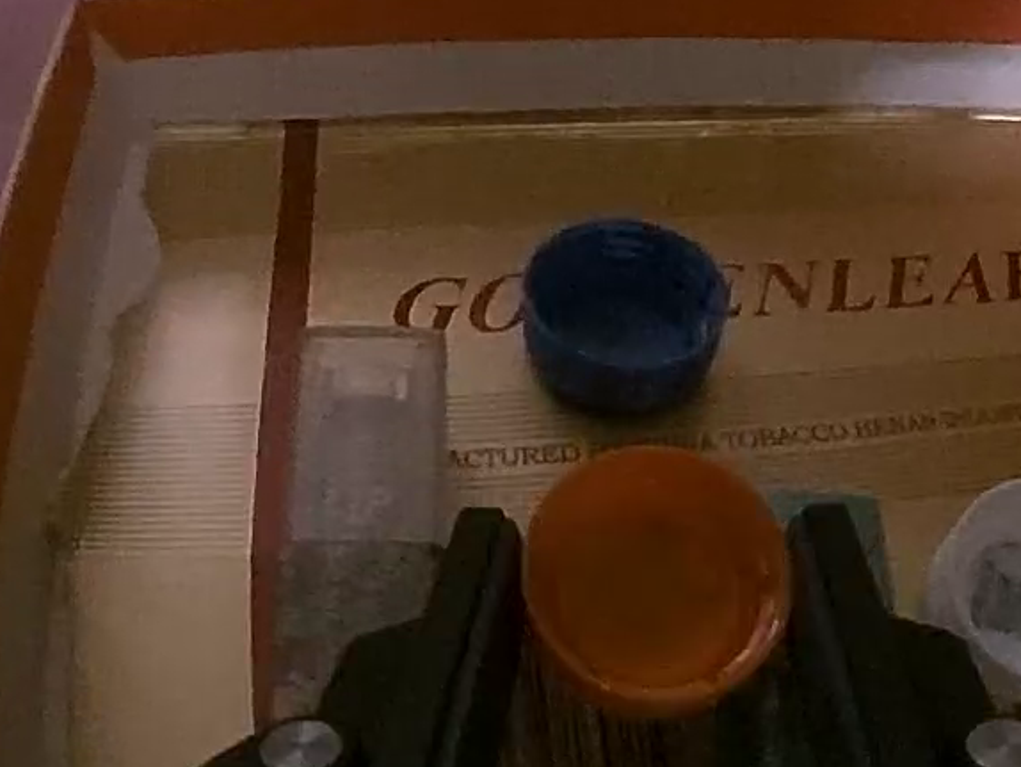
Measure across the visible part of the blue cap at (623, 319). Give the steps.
Real span ≈ 3.2 cm
Endpoints: (613, 421), (633, 220)
Apparent span = sqrt((633 - 613)^2 + (421 - 220)^2) = 202 px
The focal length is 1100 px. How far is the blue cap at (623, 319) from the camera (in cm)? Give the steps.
Depth = focal length * real span / apparent span = 1100 * 3.2 / 202 = 17.4 cm
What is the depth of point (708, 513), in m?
0.118
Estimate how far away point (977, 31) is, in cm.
20.1
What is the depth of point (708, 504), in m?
0.119
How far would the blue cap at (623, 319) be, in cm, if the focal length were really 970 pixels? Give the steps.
Depth = focal length * real span / apparent span = 970 * 3.2 / 202 = 15.4 cm
